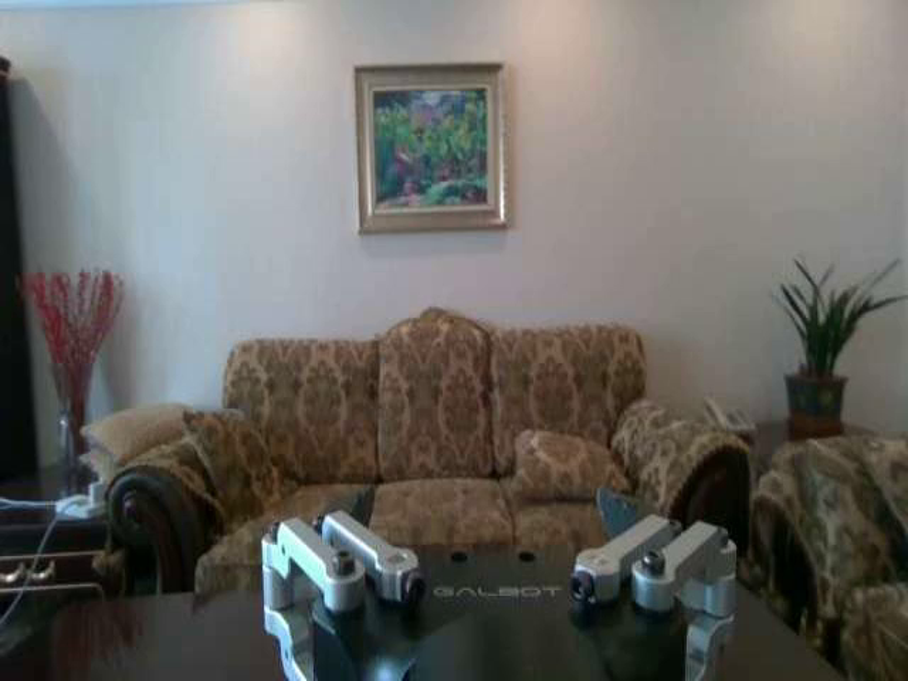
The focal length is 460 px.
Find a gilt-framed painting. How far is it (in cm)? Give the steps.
Location: (430, 121)
Edge pixels: (358, 149), (504, 145)
Apparent size = sqrt((504 - 358)^2 + (149 - 145)^2) = 146 px
True size ≈ 77.8 cm
Distance = focal length * true size / apparent size = 460 * 77.8 / 146 = 245.1 cm
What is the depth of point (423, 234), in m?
2.501
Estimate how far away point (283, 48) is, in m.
2.435
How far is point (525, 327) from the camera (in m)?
2.525
